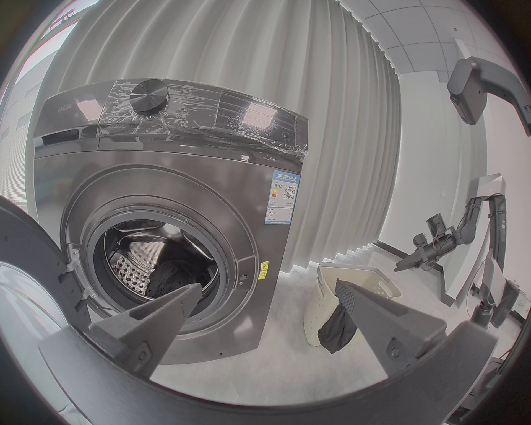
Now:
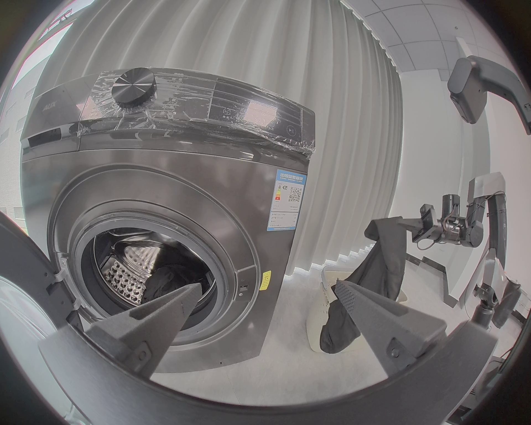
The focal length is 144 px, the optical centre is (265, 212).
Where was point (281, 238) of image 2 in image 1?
[277, 231]
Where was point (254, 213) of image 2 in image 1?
[252, 209]
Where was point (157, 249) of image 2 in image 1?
[161, 244]
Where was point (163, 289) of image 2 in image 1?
[167, 281]
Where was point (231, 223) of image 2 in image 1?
[233, 216]
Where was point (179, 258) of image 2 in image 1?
[182, 253]
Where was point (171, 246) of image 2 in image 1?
[175, 241]
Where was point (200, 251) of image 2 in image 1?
[205, 241]
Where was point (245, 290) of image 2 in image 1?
[244, 279]
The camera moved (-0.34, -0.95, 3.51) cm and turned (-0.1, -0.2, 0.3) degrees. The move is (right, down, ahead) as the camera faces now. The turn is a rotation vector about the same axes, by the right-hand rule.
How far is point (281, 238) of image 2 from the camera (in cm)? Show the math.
In image 1: (277, 231)
Lens distortion: small
With the camera's turn undone = (277, 231) rotated by (0.1, 0.2, -0.3) degrees = (278, 231)
Disparity in y = 231 - 238 = -7 px, too small to triangulate
Estimated depth ≈ 27.5 cm
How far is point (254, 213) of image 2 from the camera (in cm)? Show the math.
In image 1: (252, 209)
Lens distortion: small
With the camera's turn undone = (252, 209) rotated by (0.1, 0.2, -0.3) degrees = (252, 209)
Disparity in y = 209 - 213 = -4 px, too small to triangulate
Estimated depth ≈ 23.5 cm
